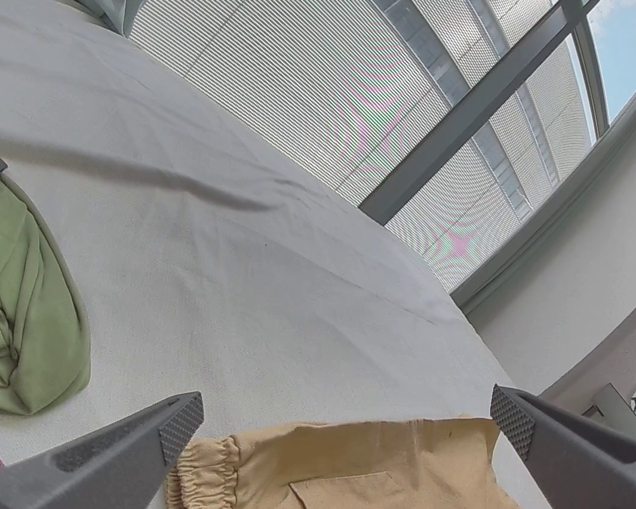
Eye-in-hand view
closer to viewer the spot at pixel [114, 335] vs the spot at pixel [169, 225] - The spot at pixel [114, 335]
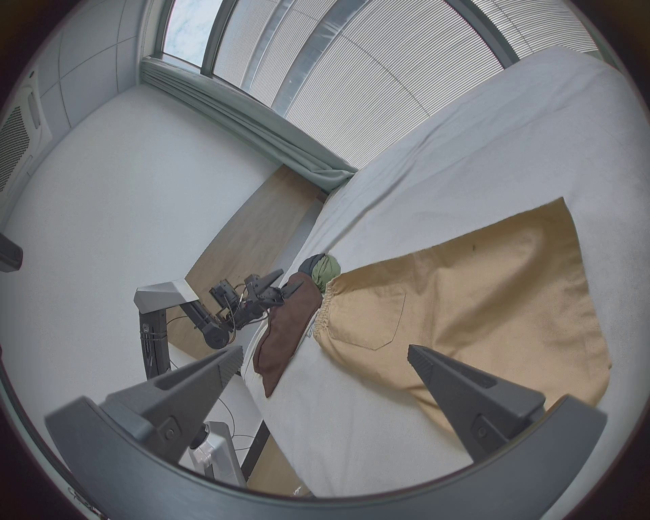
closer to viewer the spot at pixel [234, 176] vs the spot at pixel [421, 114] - The spot at pixel [421, 114]
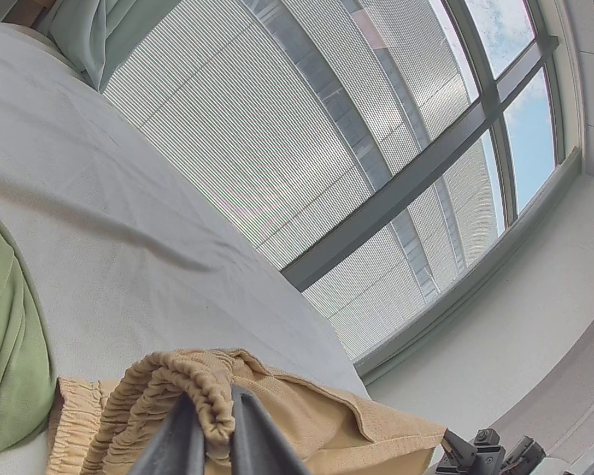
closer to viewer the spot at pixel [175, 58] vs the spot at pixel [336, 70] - The spot at pixel [175, 58]
